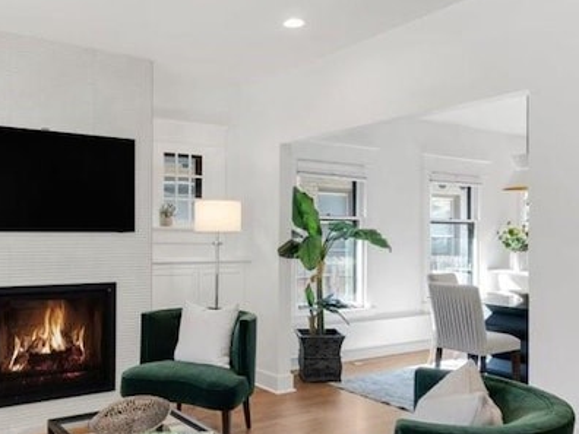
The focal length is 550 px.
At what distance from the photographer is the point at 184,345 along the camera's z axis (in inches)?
153

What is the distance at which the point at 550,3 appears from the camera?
3.15m

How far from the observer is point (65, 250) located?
3.98 meters

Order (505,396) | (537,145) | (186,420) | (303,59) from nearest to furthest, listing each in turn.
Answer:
(505,396)
(186,420)
(537,145)
(303,59)

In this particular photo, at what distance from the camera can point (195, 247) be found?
510cm

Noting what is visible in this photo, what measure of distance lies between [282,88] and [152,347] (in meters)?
2.51

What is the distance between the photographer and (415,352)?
6.69 metres

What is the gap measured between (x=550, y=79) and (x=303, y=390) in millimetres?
3229

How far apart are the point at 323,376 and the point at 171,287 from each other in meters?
1.71

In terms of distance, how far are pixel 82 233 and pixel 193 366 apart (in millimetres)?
1334

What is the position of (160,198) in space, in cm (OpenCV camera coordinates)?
(-118, -17, 494)

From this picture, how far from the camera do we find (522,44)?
10.7 ft

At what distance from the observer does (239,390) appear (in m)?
3.54

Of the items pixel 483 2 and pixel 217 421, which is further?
pixel 217 421

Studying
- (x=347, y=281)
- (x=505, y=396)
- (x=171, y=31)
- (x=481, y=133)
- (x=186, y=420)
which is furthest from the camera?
(x=481, y=133)

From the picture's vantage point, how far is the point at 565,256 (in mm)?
3050

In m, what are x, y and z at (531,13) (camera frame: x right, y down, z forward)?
(1.30, -1.10, 3.23)

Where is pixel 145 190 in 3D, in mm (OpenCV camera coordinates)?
(-1184, -215, 4432)

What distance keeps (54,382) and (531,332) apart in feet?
10.5

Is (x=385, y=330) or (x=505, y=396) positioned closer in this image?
(x=505, y=396)

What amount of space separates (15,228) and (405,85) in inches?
114

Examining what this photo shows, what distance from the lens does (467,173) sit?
7378mm

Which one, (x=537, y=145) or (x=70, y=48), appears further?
(x=70, y=48)
